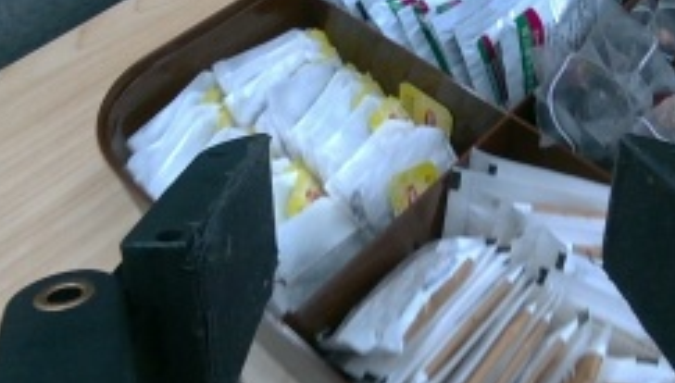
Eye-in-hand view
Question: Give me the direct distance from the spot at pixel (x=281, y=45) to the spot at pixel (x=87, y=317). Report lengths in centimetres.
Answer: 24.1 cm

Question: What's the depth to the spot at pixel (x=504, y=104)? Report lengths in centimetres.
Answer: 27.7 cm

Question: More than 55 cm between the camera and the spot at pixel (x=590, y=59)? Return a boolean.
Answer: false

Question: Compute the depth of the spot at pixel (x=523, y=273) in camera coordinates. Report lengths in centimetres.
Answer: 20.2 cm

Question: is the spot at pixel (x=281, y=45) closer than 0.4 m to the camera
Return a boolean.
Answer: true

